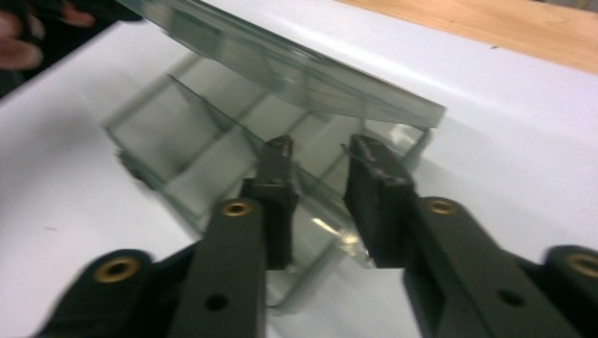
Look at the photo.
(1) what depth is the spot at pixel 571,206 at
(Unit: m) Round it. Just the number.
Solution: 0.17
(2) what depth is the spot at pixel 216,223 at
(Unit: m) Round it. Just the number.
Solution: 0.07
(3) what depth is the spot at pixel 525,73 at
(Unit: m) Round it. Just the number.
Solution: 0.23
